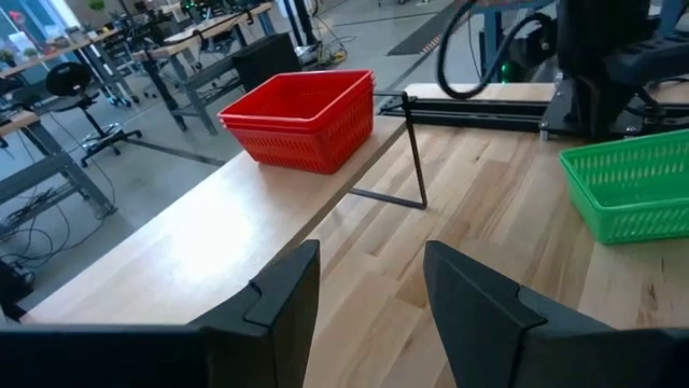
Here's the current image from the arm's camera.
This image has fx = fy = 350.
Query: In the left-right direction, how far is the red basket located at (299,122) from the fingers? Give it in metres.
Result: 0.057 left
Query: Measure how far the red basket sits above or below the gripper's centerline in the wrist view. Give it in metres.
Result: 0.008 up
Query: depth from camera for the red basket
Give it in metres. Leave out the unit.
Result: 0.339
